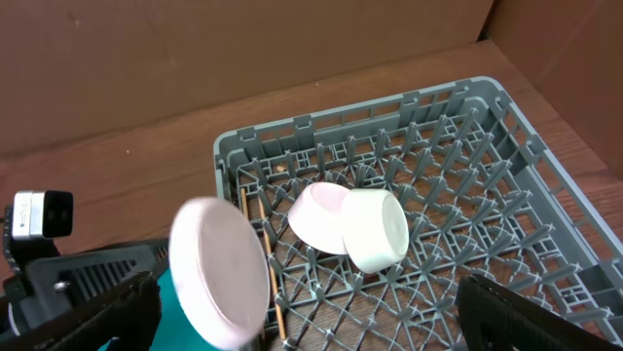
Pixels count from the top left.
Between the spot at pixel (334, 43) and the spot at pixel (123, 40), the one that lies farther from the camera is the spot at pixel (334, 43).
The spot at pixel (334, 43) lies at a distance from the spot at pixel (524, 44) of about 38.8 cm.
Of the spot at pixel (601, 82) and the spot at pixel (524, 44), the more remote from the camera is the spot at pixel (524, 44).
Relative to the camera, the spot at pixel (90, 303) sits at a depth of 7.1 cm.
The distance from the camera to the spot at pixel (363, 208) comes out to 40.6 cm.
